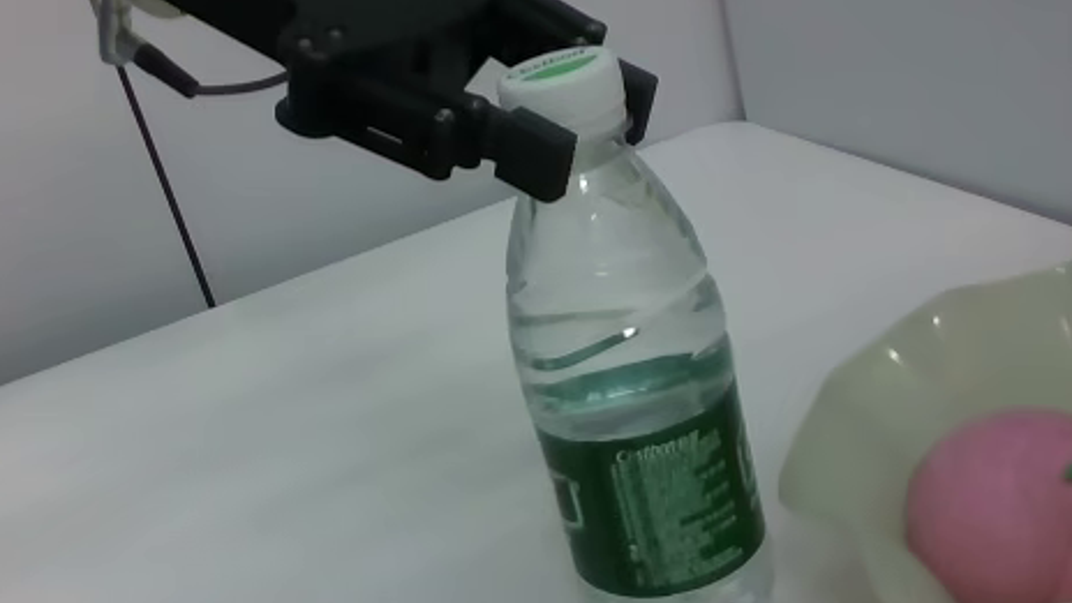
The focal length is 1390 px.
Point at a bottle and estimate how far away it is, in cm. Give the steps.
Position in the image: (620, 345)
Endpoints: (524, 382), (728, 342)
Apparent size = sqrt((728 - 524)**2 + (382 - 342)**2) = 208 px
True size ~ 5.8 cm
Depth = focal length * true size / apparent size = 1390 * 5.8 / 208 = 38.8 cm
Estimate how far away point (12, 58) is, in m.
0.770
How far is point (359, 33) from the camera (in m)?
0.361
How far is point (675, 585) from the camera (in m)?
0.407
